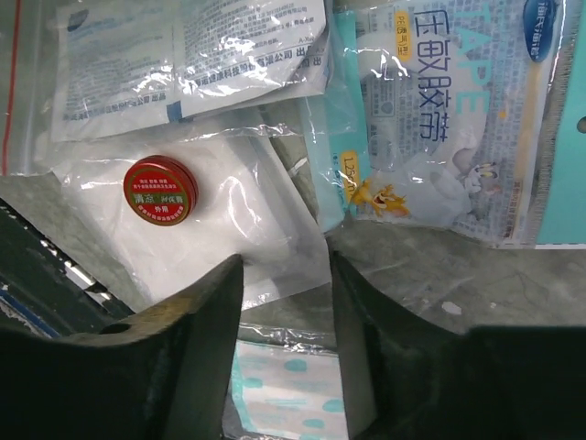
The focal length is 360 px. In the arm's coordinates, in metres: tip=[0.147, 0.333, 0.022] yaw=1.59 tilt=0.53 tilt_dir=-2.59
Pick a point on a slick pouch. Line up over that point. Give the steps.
Slick pouch: at (229, 220)
Spot straight below the gripper: (287, 262)
Gap right in the image ≈ -0.021 m
Gap up in the image ≈ 0.019 m
Image right, in the arm's axes = (cos(yaw), sin(yaw)) = (cos(1.59), sin(1.59)) = (-0.019, 1.000)
Image up, in the arm's axes = (-sin(yaw), cos(yaw)) = (-1.000, -0.019)
Move = gap right × image right + gap up × image up = -0.021 × (-0.019, 1.000) + 0.019 × (-1.000, -0.019) = (-0.019, -0.021) m
Target = tip + move = (0.147, 0.333) + (-0.019, -0.021) = (0.128, 0.312) m
Distance to move = √((-0.019)² + (-0.021)²) = 0.028 m
Lined up before the move (within 0.02 m)? 0.028 ≥ 0.02, so no
